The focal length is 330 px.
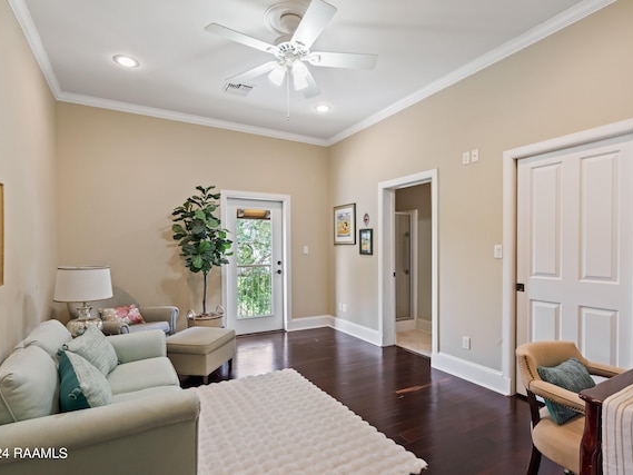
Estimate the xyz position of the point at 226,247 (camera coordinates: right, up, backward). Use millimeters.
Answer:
(-1152, -128, -4321)

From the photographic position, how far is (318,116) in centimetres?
449

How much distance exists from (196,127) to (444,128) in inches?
126

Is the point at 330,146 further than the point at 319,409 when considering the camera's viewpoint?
Yes

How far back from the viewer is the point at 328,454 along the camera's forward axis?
80.9 inches

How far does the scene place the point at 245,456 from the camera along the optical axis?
2.05m

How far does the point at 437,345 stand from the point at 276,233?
2.84 meters

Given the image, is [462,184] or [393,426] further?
[462,184]

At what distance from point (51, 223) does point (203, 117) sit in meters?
2.18

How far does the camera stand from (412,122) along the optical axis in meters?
3.88

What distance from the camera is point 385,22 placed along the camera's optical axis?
2549mm

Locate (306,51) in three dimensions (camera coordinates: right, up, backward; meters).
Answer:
(-0.07, 1.36, -2.44)

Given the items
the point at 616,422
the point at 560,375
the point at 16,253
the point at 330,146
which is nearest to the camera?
the point at 616,422

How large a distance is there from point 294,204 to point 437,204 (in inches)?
94.0

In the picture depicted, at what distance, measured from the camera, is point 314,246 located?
17.8 ft

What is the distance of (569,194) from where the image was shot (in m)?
2.48

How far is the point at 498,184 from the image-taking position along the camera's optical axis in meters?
2.94

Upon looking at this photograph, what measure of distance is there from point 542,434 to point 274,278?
409 centimetres

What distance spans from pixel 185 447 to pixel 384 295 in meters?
3.21

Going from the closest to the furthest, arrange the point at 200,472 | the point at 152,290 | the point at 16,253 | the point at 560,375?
the point at 560,375 < the point at 200,472 < the point at 16,253 < the point at 152,290

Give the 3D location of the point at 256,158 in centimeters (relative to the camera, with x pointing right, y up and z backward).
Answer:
(-89, 118, -500)

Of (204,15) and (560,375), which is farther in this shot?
(204,15)

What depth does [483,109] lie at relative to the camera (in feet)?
10.1
